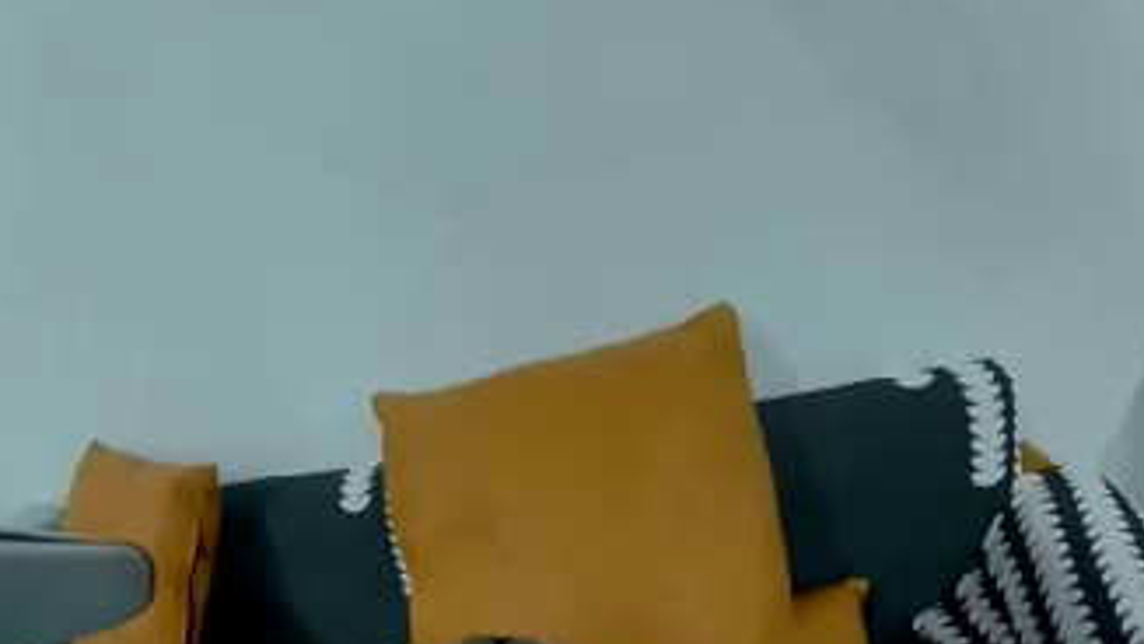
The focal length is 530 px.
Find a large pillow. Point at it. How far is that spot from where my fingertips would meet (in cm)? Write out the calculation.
Where the fingertips would meet: pixel (465, 625), depth ≈ 10.7 cm
Large pillow: pixel (596, 502), depth ≈ 41.7 cm
Forward = object depth - fingertip depth = 41.7 - 10.7 = 31.0 cm
Right of the fingertips ≈ 8.6 cm
Down from the fingertips ≈ 4.9 cm
Total distance = sqrt(forward^2 + right^2 + down^2) = sqrt(31.0^2 + 8.6^2 + 4.9^2) = 32.5 cm
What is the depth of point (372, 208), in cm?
54.0
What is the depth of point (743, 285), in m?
0.50
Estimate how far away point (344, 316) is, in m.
0.60
